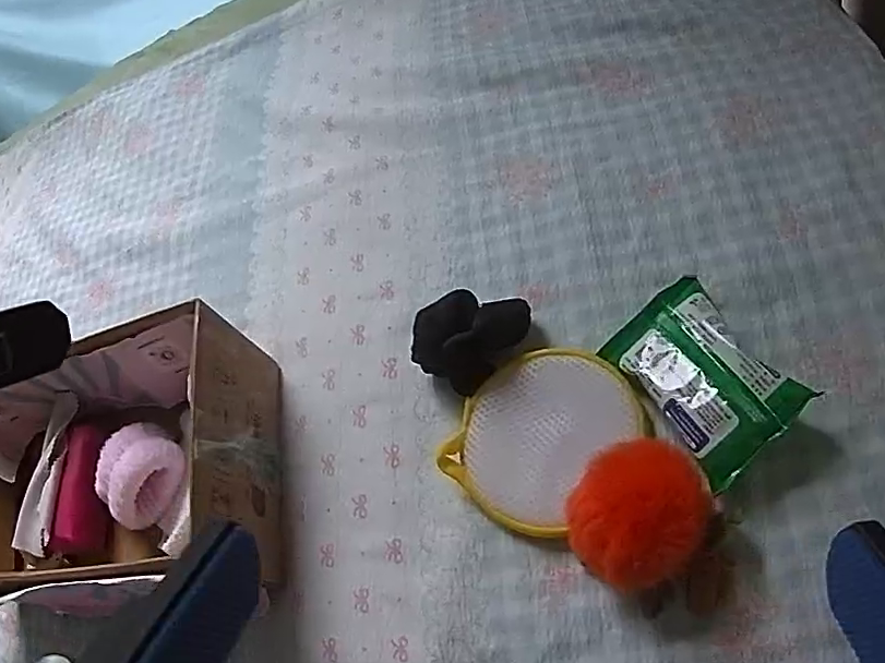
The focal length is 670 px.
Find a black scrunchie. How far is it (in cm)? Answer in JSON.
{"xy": [469, 335], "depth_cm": 38.8}
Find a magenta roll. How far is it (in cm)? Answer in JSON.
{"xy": [80, 490], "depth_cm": 41.6}
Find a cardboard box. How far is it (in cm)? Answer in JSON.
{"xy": [235, 400], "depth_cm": 39.4}
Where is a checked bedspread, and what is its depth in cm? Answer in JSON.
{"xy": [540, 139], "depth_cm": 49.1}
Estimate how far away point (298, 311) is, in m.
0.484
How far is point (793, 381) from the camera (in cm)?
33.3
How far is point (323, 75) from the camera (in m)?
0.598
